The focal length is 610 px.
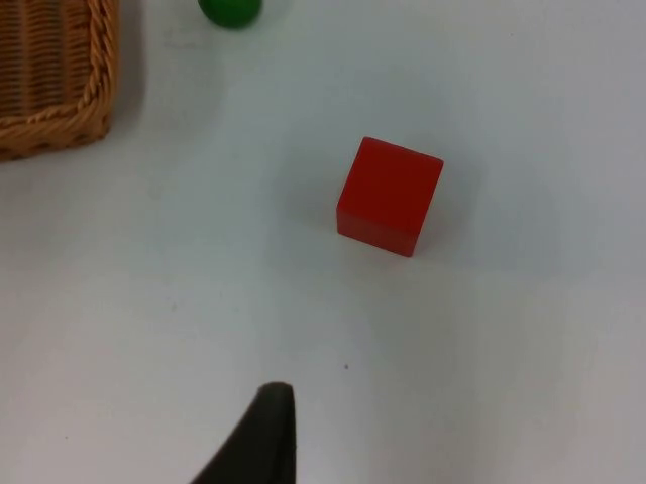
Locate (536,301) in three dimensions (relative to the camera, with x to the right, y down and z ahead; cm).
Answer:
(12.8, 2.5, 36.9)

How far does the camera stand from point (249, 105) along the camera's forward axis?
415 mm

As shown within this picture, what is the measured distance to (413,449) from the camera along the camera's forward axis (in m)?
0.347

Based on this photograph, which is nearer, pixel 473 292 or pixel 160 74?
pixel 473 292

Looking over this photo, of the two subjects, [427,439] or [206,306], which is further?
[206,306]

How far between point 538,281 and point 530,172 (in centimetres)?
7.2

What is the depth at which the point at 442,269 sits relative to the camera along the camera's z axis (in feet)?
1.236

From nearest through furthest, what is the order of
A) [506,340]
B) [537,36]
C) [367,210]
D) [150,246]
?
[367,210] → [506,340] → [150,246] → [537,36]

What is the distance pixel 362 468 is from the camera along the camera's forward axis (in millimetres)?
344

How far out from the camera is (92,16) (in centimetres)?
36.7

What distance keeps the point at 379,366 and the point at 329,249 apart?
7.8 centimetres

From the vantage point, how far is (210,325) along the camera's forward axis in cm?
37.2

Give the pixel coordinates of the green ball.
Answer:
[230, 11]

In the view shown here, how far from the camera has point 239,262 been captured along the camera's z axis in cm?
38.3

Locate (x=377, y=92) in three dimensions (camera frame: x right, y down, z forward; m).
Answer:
(0.037, -0.113, 0.415)

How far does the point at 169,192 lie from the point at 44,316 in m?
0.107

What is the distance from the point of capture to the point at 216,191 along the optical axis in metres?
0.398

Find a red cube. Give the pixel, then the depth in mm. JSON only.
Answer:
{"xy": [389, 195], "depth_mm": 341}

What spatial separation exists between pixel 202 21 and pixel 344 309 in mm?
230
